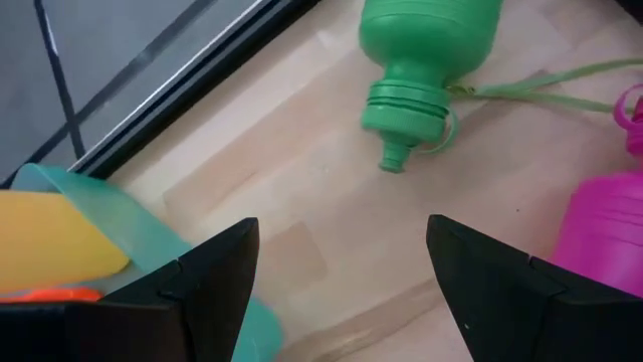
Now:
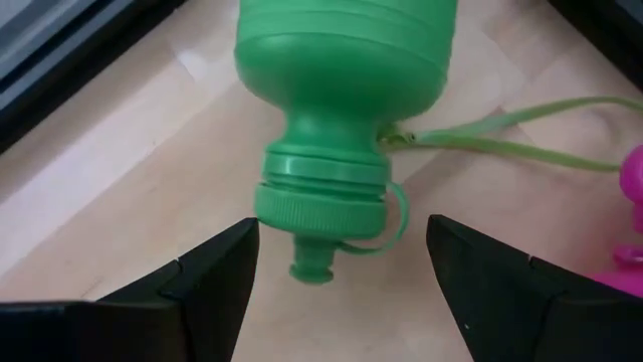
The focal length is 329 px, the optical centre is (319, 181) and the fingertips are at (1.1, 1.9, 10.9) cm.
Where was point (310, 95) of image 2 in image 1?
[401, 50]
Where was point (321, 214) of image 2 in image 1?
[402, 118]
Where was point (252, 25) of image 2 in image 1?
[370, 10]
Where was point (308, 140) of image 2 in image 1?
[399, 77]
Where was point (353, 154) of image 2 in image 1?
[426, 86]
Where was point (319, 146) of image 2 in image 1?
[405, 80]
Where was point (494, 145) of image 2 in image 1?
[534, 95]
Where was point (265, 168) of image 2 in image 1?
[369, 95]
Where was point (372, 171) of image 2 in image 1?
[436, 97]
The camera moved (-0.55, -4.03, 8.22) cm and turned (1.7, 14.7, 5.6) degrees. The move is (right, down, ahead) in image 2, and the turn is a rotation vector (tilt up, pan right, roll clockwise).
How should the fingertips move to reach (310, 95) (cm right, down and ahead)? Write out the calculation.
In image 1: (401, 50)
Lens distortion: small
Without the rotation = (401, 50) rotated by (-1.7, -14.7, -5.6) degrees = (303, 61)
Shift in y = 61 − 95 = -34 px
Pixels from centre = 61 − 181 = -120 px
Depth = (focal length × move down − pixels from centre × move ahead) ÷ shift = (329 × (-4.03) − (-120) × 8.22) ÷ (-34) = (-1325.87 − (-986.4)) ÷ (-34) = -339.47 ÷ (-34) = 10.0 cm
Right of the camera = (x − centre x) × depth ÷ focal length = (310 − 319) × 10.0 ÷ 329 = -0.3 cm
Down from the camera = (y − centre y) × depth ÷ focal length = (95 − 181) × 10.0 ÷ 329 = -2.6 cm
From the fingertips = (right, down, depth) − fingertips = (-0.3, -2.6, 10.0) − (1.1, 1.9, 10.9) = (-1.4, -4.5, -0.9) cm
Between the fingers? no
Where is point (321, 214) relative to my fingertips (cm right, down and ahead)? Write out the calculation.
In image 1: (402, 118)
Lens distortion: small
Without the rotation = (402, 118) rotated by (-1.7, -14.7, -5.6) degrees = (310, 126)
Shift in y = 126 − 214 = -88 px
Pixels from centre = 126 − 181 = -55 px
Depth = (focal length × move down − pixels from centre × move ahead) ÷ shift = (329 × (-4.03) − (-55) × 8.22) ÷ (-88) = (-1325.87 − (-452.1)) ÷ (-88) = -873.77 ÷ (-88) = 9.9 cm
Right of the camera = (x − centre x) × depth ÷ focal length = (321 − 319) × 9.9 ÷ 329 = 0.1 cm
Down from the camera = (y − centre y) × depth ÷ focal length = (214 − 181) × 9.9 ÷ 329 = 1.0 cm
From the fingertips = (right, down, depth) − fingertips = (0.1, 1.0, 9.9) − (1.1, 1.9, 10.9) = (-1.0, -0.9, -1.0) cm
Between the fingers? maybe
